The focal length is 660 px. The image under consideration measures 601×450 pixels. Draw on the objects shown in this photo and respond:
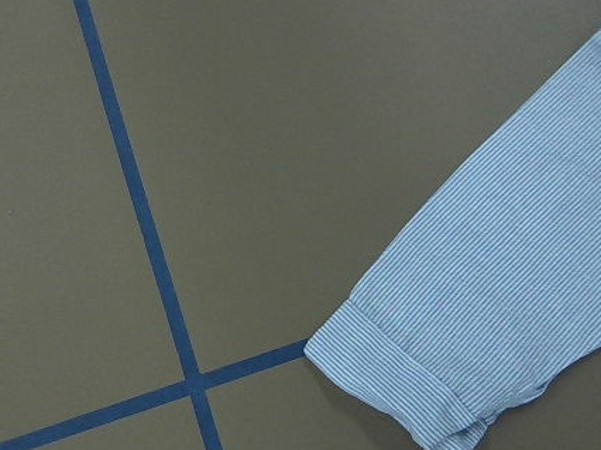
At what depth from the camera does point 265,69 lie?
0.454 m

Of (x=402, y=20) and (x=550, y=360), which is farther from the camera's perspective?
(x=402, y=20)

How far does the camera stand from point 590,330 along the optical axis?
16.17 inches

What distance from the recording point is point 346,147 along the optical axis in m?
0.441

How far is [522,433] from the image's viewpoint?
404mm

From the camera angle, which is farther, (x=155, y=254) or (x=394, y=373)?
(x=155, y=254)

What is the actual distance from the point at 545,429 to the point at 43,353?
1.050 ft

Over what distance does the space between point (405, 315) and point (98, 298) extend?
0.655 ft

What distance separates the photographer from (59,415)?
16.25 inches

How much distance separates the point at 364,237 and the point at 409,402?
0.353 ft

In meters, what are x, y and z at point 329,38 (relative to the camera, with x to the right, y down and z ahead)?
(0.020, -0.129, 0.457)

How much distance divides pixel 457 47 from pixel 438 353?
20.8 cm

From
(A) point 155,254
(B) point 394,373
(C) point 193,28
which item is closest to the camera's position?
(B) point 394,373

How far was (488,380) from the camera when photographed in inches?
15.69

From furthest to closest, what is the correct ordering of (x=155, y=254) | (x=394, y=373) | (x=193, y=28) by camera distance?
1. (x=193, y=28)
2. (x=155, y=254)
3. (x=394, y=373)

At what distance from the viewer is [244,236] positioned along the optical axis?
0.432m

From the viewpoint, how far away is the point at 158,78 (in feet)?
1.496

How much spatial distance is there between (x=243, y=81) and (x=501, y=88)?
0.175 meters

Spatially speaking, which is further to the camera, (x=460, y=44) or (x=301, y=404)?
(x=460, y=44)

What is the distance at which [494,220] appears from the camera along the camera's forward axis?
0.427m

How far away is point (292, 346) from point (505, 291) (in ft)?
0.458

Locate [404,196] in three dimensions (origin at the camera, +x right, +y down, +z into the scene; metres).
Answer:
(0.068, -0.019, 0.434)

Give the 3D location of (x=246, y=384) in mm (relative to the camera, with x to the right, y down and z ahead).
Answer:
(-34, 101, 413)
